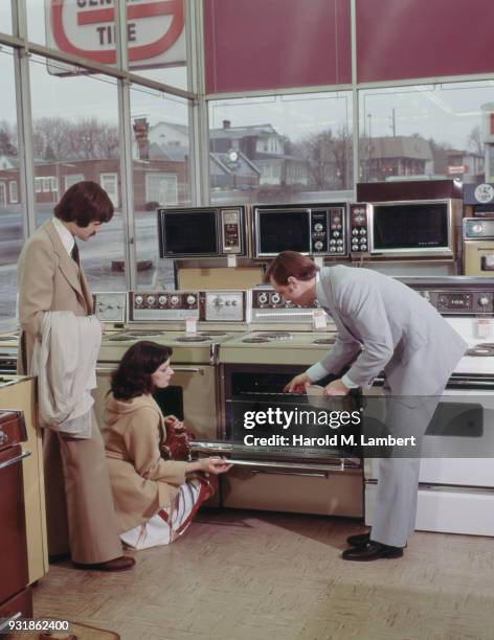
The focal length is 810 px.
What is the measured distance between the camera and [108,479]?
3.54m

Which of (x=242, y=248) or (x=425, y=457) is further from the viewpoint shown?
(x=242, y=248)

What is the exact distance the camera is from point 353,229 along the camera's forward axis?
559 cm

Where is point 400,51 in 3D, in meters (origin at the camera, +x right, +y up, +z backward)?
(1.37, 2.39, -7.21)

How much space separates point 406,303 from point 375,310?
0.58 ft

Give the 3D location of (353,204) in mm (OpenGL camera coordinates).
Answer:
(733, 798, -5586)

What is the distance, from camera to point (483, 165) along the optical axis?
7184 millimetres

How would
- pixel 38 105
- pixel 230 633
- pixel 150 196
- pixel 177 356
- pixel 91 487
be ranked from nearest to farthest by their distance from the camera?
pixel 230 633 → pixel 91 487 → pixel 177 356 → pixel 38 105 → pixel 150 196

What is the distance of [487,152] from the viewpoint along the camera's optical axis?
6.23 m

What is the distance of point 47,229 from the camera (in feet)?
11.0

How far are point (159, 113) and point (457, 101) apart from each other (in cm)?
268

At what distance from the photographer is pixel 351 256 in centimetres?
566

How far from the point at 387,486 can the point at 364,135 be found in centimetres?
463

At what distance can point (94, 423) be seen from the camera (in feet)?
11.4

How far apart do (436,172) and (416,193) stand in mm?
1667

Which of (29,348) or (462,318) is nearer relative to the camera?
(29,348)

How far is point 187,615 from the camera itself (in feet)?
10.2

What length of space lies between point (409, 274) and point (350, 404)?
197cm

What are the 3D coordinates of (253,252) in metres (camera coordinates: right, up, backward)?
(0.05, 0.48, -5.76)

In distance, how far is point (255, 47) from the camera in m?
7.58

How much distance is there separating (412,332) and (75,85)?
12.9 feet

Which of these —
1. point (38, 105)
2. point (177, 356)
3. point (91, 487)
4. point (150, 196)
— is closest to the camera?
point (91, 487)
